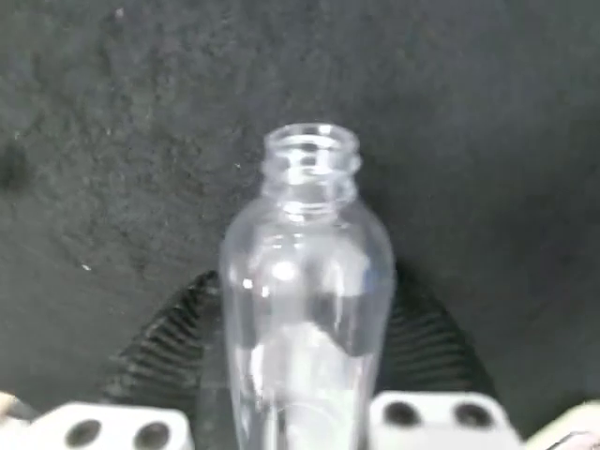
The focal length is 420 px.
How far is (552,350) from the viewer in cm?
13.3

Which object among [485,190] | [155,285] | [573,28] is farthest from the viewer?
[155,285]

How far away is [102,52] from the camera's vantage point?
105 mm

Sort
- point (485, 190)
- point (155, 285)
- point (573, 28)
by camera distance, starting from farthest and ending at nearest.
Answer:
point (155, 285) > point (485, 190) > point (573, 28)

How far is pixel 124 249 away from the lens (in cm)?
13.4

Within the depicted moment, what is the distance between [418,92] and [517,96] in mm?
22

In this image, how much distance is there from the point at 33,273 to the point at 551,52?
16.1 cm

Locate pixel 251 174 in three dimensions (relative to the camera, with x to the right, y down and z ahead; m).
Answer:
(-0.012, -0.012, 0.116)

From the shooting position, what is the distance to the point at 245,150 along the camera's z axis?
113 mm

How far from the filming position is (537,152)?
10.5cm

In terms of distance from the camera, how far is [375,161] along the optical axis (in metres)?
0.110

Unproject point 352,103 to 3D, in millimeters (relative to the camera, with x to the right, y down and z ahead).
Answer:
(14, -28, 104)

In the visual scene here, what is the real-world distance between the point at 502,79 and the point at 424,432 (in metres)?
0.077

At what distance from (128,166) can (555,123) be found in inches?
4.32

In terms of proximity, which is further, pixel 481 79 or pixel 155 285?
pixel 155 285

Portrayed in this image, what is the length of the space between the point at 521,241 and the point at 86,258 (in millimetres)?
130

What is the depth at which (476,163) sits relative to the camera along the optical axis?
0.108m

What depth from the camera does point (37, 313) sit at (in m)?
0.152

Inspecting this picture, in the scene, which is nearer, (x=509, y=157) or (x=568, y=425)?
(x=509, y=157)

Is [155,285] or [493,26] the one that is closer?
[493,26]

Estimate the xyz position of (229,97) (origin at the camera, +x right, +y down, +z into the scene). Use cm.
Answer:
(-1.7, -3.1, 10.7)

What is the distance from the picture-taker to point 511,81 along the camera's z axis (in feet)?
0.320
